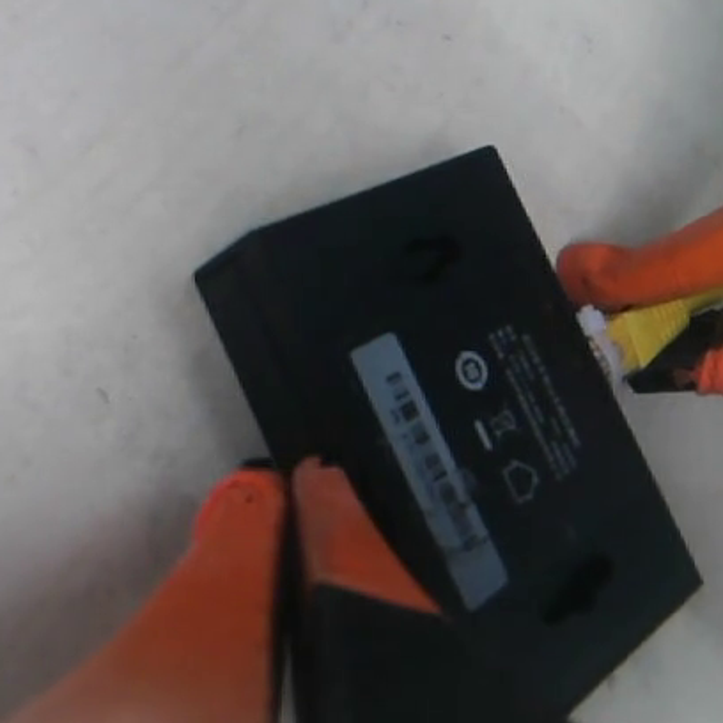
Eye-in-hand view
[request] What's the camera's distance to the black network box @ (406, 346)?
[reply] 11.3cm
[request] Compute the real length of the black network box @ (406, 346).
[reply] 7.2cm
